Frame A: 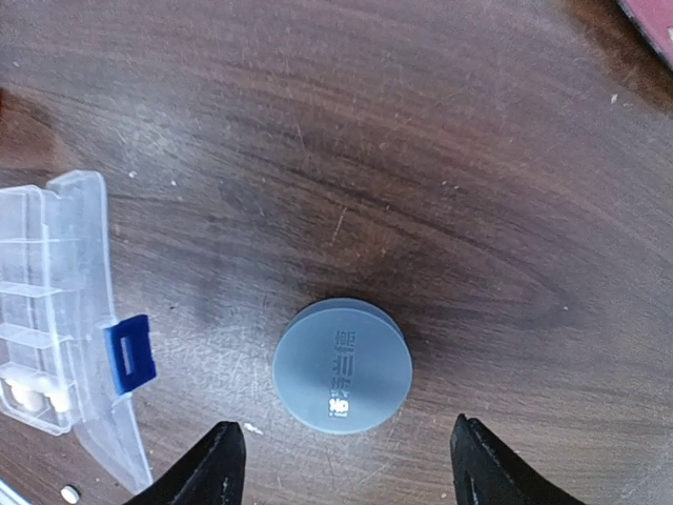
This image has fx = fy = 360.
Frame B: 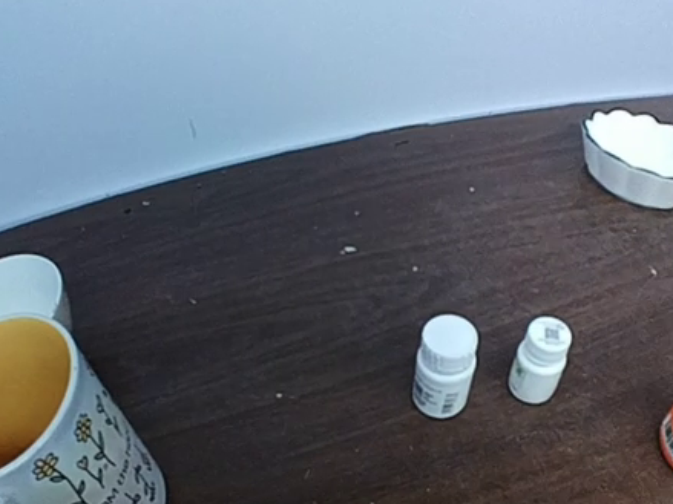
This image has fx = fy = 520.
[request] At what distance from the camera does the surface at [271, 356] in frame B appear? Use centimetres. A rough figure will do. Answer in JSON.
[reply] {"value_cm": 33}
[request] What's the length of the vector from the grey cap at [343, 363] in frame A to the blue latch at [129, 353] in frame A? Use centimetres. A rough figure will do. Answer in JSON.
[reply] {"value_cm": 8}
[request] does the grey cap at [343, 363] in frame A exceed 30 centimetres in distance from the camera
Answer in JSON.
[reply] {"value": false}
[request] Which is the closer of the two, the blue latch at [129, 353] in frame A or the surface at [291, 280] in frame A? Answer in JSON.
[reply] {"value": "blue latch at [129, 353] in frame A"}
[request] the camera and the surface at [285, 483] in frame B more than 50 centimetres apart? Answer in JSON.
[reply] {"value": false}
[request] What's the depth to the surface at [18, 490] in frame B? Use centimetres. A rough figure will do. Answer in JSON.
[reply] {"value_cm": 15}
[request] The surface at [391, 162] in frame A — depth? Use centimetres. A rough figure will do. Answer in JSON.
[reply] {"value_cm": 13}
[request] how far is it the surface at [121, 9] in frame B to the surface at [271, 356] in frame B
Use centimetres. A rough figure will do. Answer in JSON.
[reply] {"value_cm": 35}
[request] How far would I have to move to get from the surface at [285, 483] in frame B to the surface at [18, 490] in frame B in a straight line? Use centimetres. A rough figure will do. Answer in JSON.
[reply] {"value_cm": 15}
